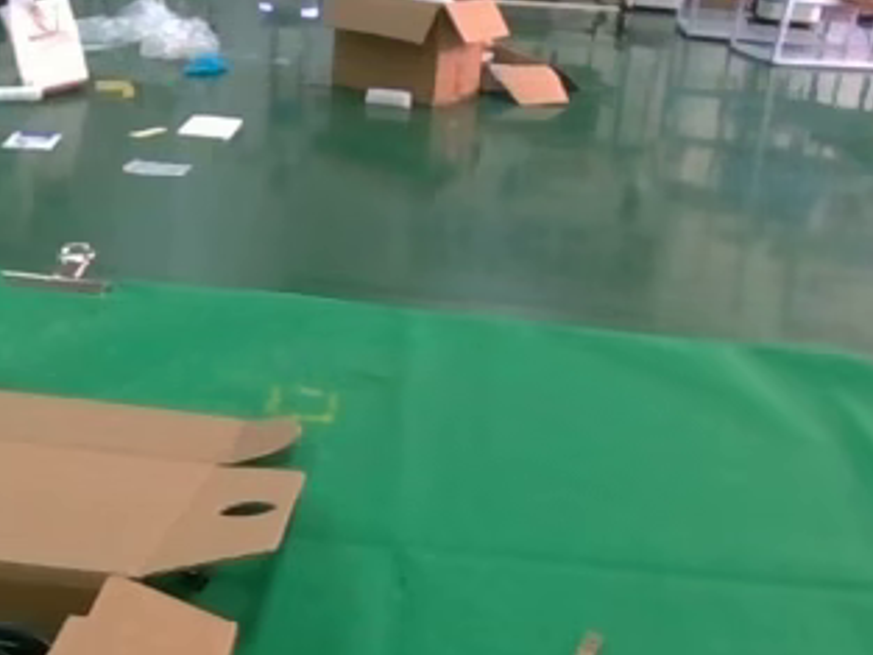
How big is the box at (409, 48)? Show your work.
Actual span ≈ 55.0 cm
Edge pixels: (335, 41), (479, 55)
Apparent span = √((479 - 335)² + (55 - 41)²) = 145 px
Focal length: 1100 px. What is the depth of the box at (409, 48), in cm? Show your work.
Depth = focal length × actual span / apparent span = 1100 × 55.0 / 145 = 417.2 cm
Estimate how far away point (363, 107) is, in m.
4.03
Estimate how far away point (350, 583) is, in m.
0.48
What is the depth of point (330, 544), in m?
0.51
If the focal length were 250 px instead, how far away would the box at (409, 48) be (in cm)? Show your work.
Depth = focal length × actual span / apparent span = 250 × 55.0 / 145 = 94.8 cm
